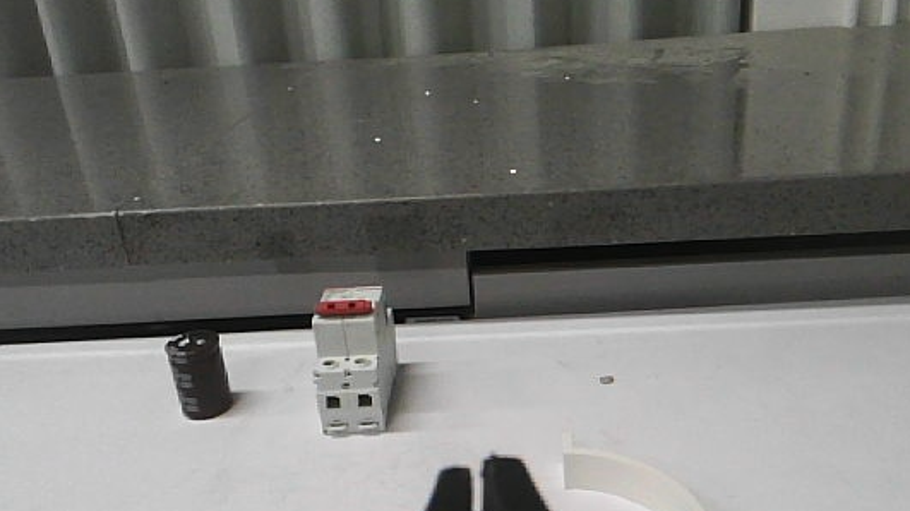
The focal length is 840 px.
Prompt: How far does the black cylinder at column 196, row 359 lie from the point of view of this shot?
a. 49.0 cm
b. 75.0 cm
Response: a. 49.0 cm

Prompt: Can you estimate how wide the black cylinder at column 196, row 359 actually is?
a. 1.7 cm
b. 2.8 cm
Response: b. 2.8 cm

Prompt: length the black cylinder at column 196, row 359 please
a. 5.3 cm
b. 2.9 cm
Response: a. 5.3 cm

